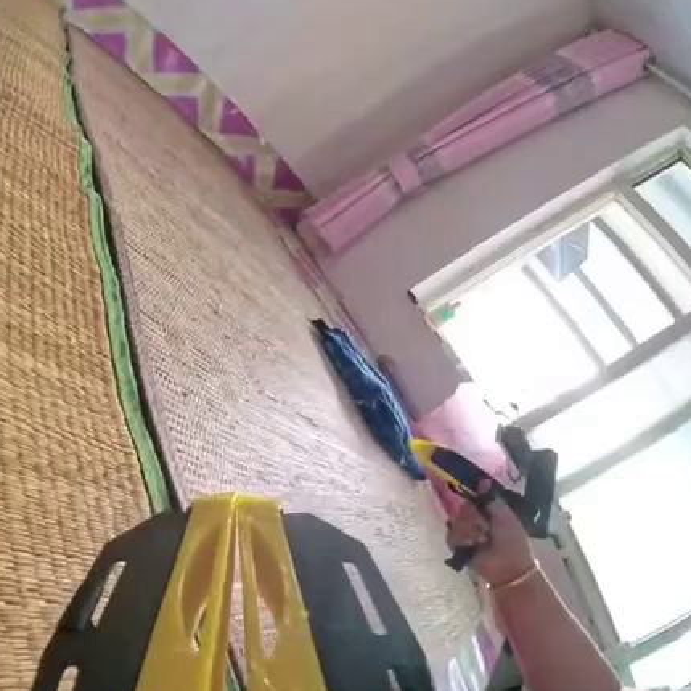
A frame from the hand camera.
When the green seam strip near (110, 272) and the spot at pixel (26, 492) are compared by distance to the camera, the closer is the spot at pixel (26, 492).
The range from the camera to the blue long sleeve near (367, 391) is 1083 millimeters.
Between the spot at pixel (402, 283) and the spot at pixel (434, 523), the greater distance from the camera belongs to the spot at pixel (402, 283).
